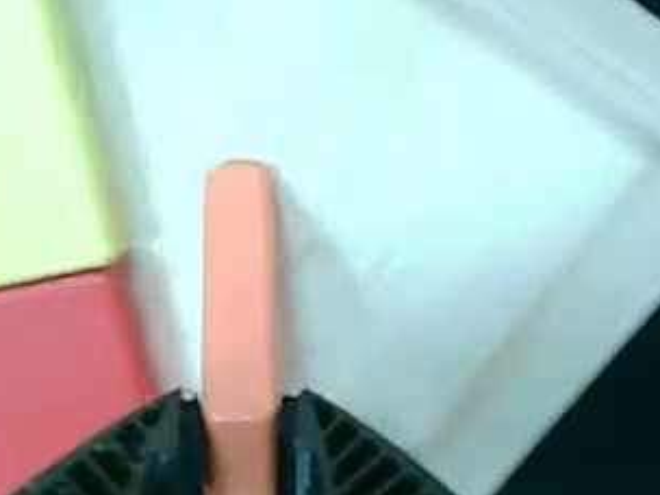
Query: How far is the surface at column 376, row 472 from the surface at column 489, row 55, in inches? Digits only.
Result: 2.1
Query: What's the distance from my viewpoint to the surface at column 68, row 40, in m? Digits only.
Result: 0.127
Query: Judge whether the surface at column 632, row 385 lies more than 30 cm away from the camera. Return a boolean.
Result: False
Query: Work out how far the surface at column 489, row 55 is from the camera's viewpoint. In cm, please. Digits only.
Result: 12.7
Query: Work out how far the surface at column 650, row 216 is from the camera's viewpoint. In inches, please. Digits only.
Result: 5.3
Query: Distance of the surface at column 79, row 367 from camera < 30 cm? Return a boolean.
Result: True
